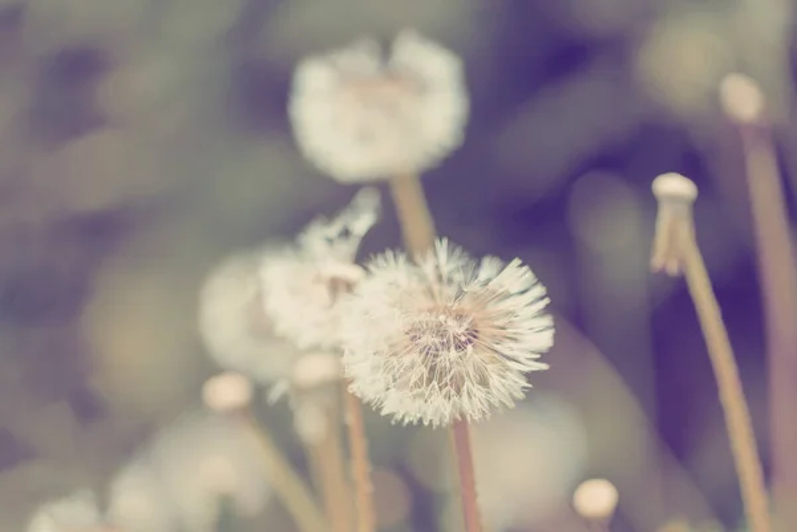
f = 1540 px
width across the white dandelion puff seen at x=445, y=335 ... 40 millimeters
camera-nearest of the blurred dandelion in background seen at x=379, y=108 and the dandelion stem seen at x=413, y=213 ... the dandelion stem
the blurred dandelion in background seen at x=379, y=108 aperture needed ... 49 millimeters
